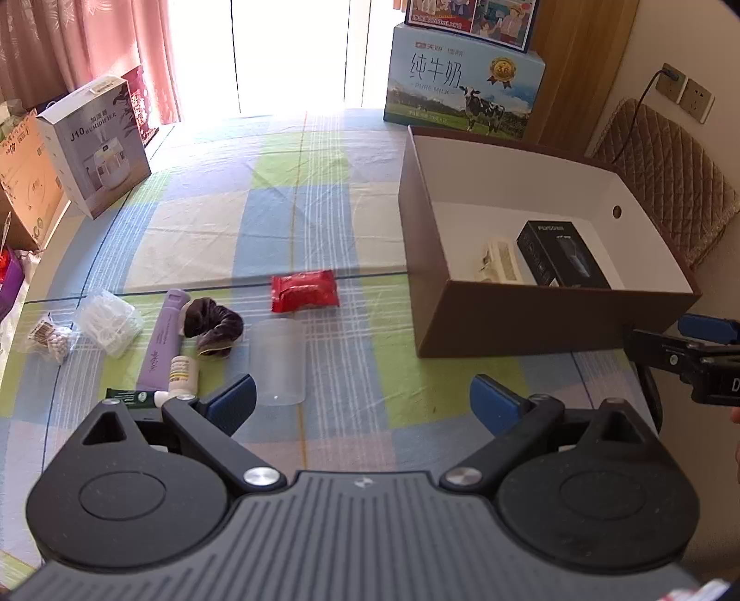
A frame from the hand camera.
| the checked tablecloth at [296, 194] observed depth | 47 cm |
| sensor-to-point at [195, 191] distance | 47 cm |
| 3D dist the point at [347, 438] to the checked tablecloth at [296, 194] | 34 cm |
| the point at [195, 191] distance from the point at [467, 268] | 41 cm |
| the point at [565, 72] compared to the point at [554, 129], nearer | the point at [565, 72] |
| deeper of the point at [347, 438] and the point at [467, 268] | the point at [467, 268] |
